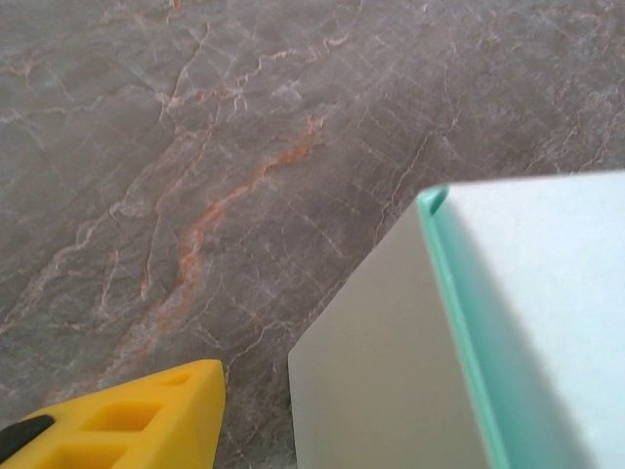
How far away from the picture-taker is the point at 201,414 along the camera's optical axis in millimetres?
77

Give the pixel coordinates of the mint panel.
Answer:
(532,313)

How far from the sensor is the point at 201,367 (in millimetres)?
84

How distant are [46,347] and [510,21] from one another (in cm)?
27.5

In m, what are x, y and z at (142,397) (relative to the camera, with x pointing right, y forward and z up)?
(-0.031, 0.071, -0.030)

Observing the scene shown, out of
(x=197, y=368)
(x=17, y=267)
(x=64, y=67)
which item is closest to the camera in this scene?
(x=197, y=368)

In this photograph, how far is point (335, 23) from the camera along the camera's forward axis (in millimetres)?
189

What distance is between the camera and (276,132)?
0.161 m

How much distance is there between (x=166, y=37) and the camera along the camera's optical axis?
0.164 metres

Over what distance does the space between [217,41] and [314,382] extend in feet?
0.487

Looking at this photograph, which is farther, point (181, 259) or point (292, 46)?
point (292, 46)

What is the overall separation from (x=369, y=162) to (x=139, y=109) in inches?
3.80

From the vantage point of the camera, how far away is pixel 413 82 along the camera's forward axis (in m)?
0.189

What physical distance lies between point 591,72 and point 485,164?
11.1cm

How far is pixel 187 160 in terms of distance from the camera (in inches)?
5.83

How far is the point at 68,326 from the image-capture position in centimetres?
12.1

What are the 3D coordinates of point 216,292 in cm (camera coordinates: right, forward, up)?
(-3.2, 13.5, -2.0)

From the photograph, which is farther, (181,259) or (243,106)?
(243,106)
